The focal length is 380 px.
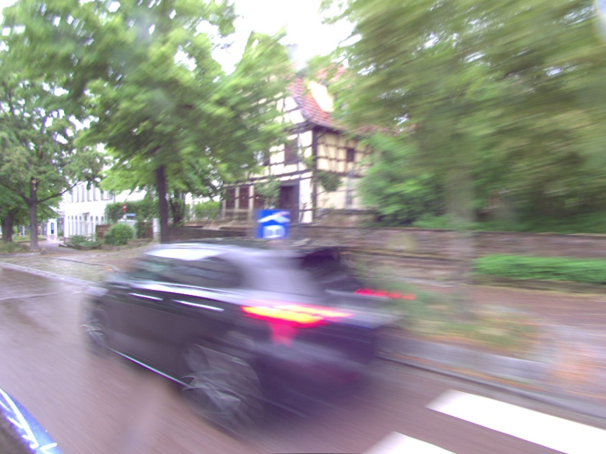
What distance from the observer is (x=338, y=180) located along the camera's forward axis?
65.0 feet

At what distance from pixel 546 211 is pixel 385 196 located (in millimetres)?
4235

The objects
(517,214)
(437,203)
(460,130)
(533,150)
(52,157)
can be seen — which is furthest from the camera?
(52,157)

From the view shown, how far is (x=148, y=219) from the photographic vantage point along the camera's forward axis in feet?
92.7

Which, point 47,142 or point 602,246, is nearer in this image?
point 602,246

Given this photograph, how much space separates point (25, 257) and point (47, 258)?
199cm

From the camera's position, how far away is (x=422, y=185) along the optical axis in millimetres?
11315

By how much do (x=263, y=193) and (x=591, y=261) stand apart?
15952 mm

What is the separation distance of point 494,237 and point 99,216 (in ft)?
112

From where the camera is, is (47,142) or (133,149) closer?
(133,149)

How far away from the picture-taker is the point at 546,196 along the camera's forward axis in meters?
8.87

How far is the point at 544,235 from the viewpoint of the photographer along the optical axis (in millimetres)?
8227

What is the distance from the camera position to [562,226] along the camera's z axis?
8.53 meters

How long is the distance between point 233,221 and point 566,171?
61.8 feet

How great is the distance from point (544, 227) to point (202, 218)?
81.6 feet

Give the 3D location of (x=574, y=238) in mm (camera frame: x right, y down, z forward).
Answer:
(5815, 244, 7864)

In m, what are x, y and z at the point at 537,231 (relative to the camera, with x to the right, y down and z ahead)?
(5.45, 0.10, 8.57)

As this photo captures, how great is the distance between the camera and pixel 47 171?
23.8 metres

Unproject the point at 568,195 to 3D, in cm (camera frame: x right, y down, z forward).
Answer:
(644, -75, 890)

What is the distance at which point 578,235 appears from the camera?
25.8ft

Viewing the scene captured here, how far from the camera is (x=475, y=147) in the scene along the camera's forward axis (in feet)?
13.8

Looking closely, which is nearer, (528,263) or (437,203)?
(528,263)

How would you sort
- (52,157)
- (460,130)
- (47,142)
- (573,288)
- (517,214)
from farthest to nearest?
(52,157) > (47,142) > (517,214) > (573,288) > (460,130)
